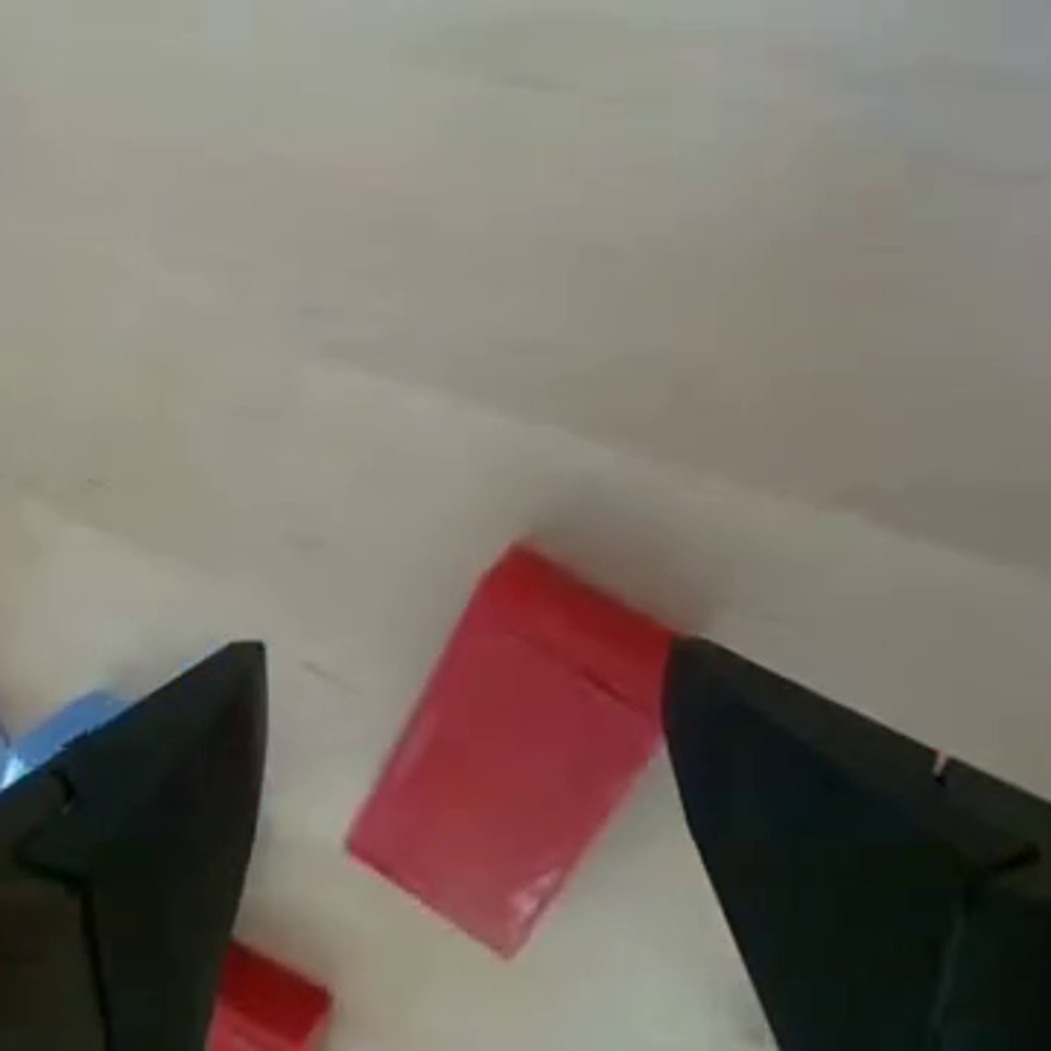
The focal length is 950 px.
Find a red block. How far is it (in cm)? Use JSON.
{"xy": [512, 748], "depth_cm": 14.8}
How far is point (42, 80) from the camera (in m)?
0.17
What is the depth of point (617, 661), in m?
0.14
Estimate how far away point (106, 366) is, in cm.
18.0
